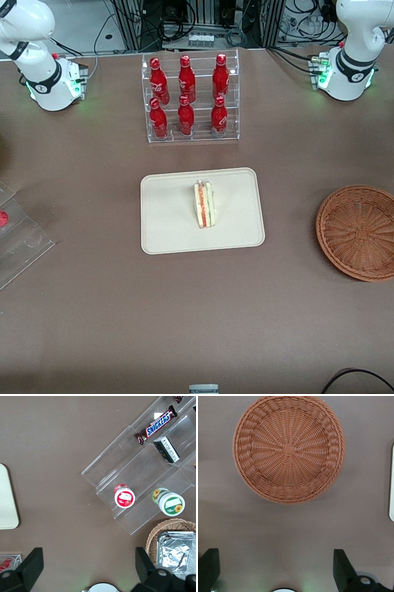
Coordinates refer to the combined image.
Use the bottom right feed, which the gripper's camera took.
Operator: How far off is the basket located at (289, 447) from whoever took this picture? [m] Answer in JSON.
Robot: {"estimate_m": 0.544}
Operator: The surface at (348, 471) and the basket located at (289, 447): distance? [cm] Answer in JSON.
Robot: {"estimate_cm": 18.9}
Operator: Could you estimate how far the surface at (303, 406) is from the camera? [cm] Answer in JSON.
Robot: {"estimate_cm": 49.3}
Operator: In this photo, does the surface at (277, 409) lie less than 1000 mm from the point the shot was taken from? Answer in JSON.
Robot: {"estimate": true}
